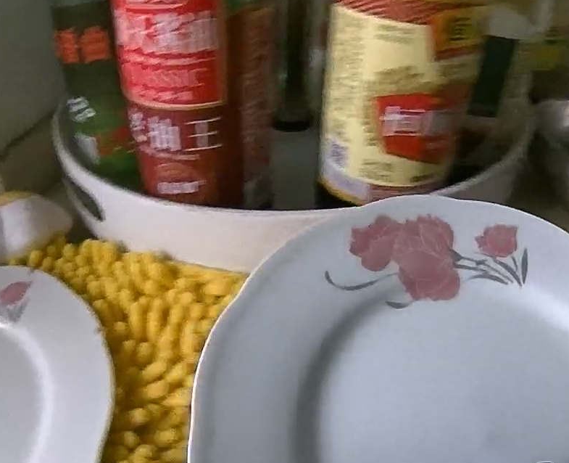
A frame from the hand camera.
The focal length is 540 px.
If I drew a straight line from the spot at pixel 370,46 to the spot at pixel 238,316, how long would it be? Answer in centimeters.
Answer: 11.1
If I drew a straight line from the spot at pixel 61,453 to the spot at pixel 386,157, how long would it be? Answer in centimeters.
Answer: 17.2
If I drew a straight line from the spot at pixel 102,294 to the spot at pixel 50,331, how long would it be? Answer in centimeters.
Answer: 3.1
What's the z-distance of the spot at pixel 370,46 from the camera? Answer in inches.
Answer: 7.6
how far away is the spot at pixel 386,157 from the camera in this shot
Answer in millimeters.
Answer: 220
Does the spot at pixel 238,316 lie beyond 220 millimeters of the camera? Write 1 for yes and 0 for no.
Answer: 0
